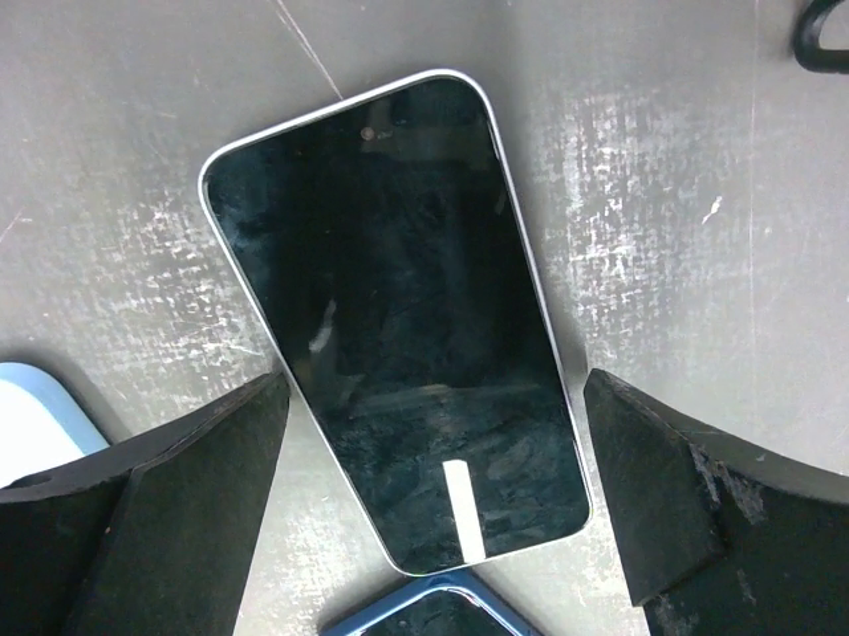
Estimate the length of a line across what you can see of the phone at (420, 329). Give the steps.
Physical span ≈ 7.1 cm
Opposite edges: (291, 375), (538, 288)
Span in pixels = √((538 − 291)² + (375 − 288)²) = 262 px
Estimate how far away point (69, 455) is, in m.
0.148
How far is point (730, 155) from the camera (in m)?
0.130
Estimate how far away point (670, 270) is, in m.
0.142
